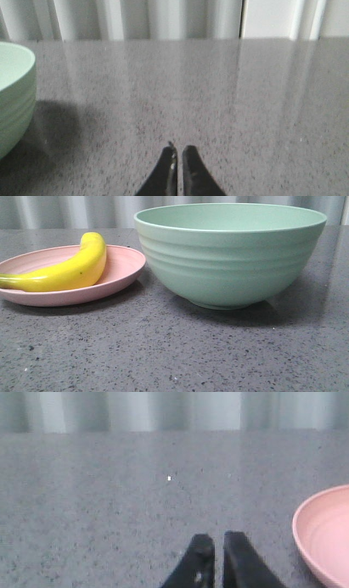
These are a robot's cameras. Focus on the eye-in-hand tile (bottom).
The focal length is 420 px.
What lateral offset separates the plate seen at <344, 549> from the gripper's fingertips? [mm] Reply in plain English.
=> Laterally, the plate seen at <344, 549> lies away from the gripper tips by 109mm to the right.
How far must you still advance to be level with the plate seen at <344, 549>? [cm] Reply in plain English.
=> To be level with the plate seen at <344, 549>, the gripper must still advance 20.4cm.
